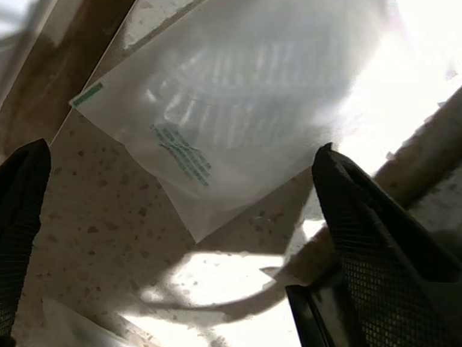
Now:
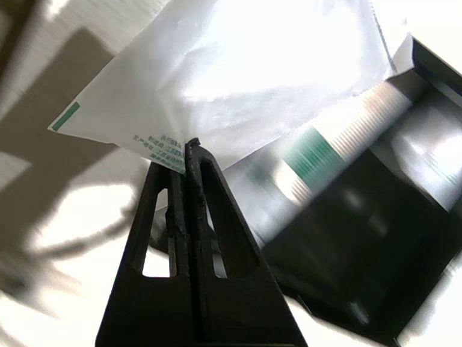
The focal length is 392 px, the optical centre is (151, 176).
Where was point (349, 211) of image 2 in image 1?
out of view
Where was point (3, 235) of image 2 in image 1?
[80, 262]
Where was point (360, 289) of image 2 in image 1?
out of view
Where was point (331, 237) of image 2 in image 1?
out of view
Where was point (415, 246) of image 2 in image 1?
out of view
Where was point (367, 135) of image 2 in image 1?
out of view
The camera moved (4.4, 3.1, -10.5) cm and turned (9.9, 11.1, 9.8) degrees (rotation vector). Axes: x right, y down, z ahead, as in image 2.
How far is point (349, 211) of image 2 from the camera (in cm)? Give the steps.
Same point in image 1: out of view, so can't triangulate
Estimated depth ~ 27.5 cm
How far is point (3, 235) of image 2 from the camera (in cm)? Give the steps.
Same point in image 1: (80, 262)
Lens distortion: small
Corrected for the turn = (80, 262) rotated by (-9.9, -11.1, -9.8) degrees = (15, 363)
Parallax in y = 363 - 235 = 128 px
Pixels from centre = 363 - 176 = 187 px
Depth = (focal length * move down - pixels from centre * move ahead) / parallax = (392 * 3.1 - 187 * (-10.5)) / 128 = (1215.2 - (-1963.5)) / 128 = 3178.7 / 128 = 24.8 cm
